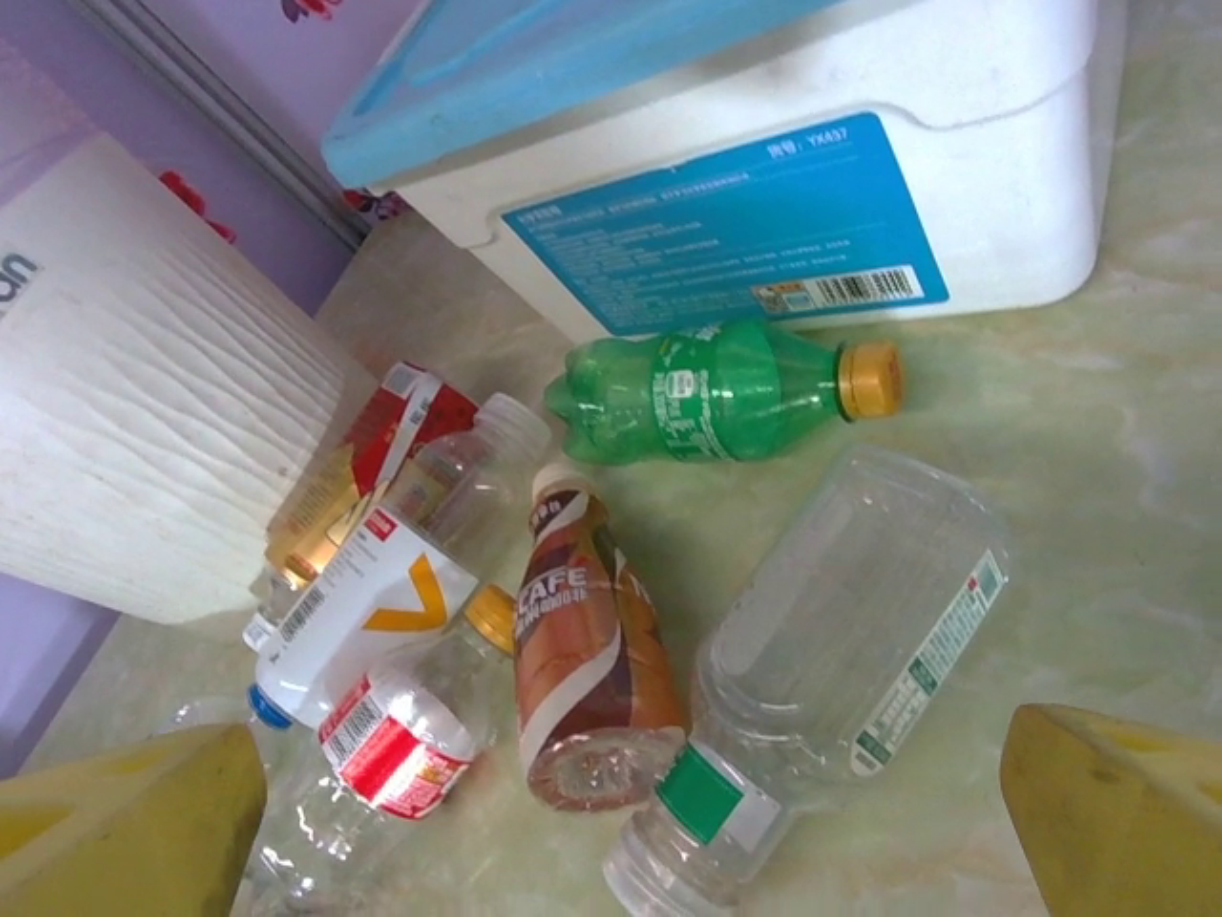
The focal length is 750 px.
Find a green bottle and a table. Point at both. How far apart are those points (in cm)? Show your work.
Green bottle: pixel (690, 394), depth ≈ 30.6 cm
Table: pixel (1129, 440), depth ≈ 25.4 cm
Gap across the image ≈ 14.8 cm
Depth gap = 30.6 − 25.4 = 5.2 cm
Straight-line distance = √(gap across the image² + depth gap²) = √(14.8² + 5.2²) = 15.7 cm
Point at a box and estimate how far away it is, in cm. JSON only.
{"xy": [993, 174], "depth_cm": 24.6}
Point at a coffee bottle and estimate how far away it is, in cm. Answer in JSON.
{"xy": [583, 652], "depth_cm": 25.9}
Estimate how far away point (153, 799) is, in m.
0.075
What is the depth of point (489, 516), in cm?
39.2
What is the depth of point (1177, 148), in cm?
30.6
